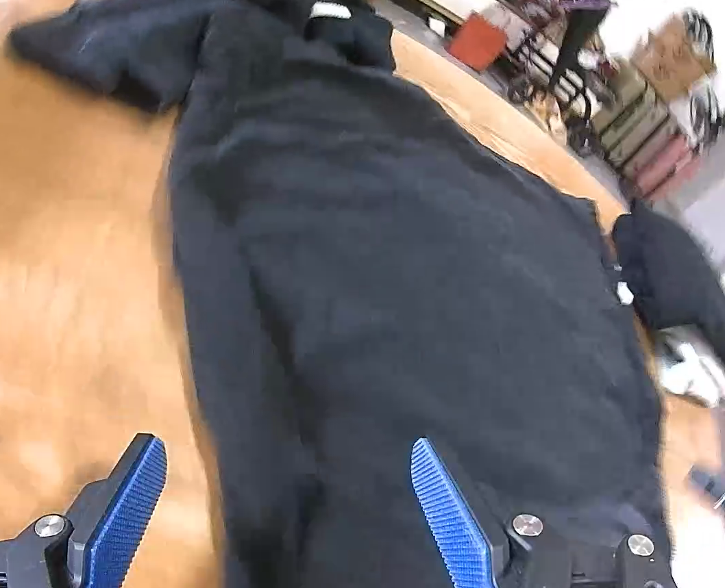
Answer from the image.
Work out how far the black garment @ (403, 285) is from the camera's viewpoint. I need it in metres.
The black garment @ (403, 285) sits 0.214 m from the camera.
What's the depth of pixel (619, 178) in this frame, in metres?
Looking through the camera, pixel (619, 178) is about 2.369 m away.
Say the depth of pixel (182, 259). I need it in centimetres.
Along the camera's viewing axis, pixel (182, 259) is 16.1 cm out.
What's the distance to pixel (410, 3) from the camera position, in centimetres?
From the lens, pixel (410, 3) is about 183.2 cm away.
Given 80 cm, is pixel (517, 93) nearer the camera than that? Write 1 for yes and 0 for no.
0
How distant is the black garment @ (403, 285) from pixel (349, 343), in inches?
The distance from pixel (349, 343) to the black garment @ (403, 285) is 2.0 in.
